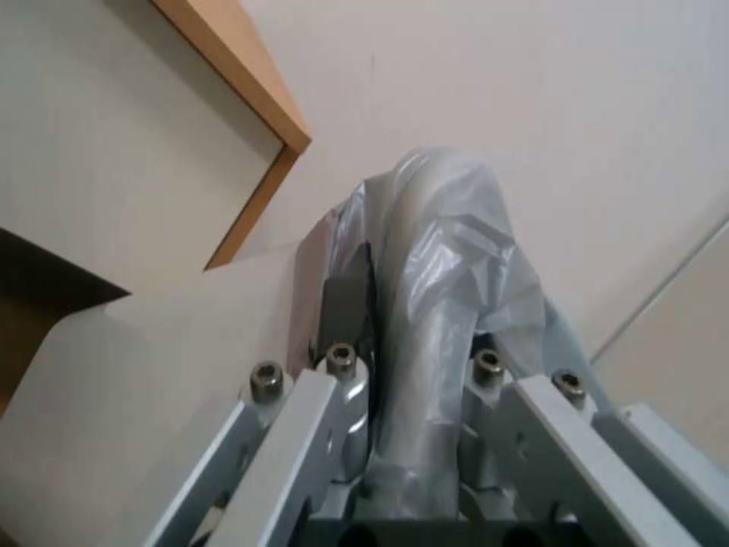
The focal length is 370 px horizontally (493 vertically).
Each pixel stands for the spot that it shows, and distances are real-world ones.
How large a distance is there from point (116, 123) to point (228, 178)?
64 mm

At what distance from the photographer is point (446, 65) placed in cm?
63.8

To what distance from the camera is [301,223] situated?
25.73 inches

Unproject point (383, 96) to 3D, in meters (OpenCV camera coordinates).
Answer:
(0.032, -0.221, 0.615)

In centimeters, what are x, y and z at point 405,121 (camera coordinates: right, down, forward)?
(7.3, -20.2, 65.5)

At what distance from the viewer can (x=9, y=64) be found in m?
0.170

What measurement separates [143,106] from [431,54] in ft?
1.708

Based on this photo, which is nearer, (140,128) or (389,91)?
(140,128)

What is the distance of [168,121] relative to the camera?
210 millimetres

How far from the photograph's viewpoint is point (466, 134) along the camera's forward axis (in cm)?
70.7

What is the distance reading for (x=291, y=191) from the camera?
0.622 m

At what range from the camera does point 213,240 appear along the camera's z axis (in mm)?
261

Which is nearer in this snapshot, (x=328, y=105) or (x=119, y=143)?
(x=119, y=143)

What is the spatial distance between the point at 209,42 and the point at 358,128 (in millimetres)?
451

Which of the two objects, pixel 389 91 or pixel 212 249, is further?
pixel 389 91

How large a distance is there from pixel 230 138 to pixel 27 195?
109 mm

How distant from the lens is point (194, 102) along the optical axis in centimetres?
21.0

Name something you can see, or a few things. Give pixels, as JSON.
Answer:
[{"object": "garbage bag", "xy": [449, 257]}]
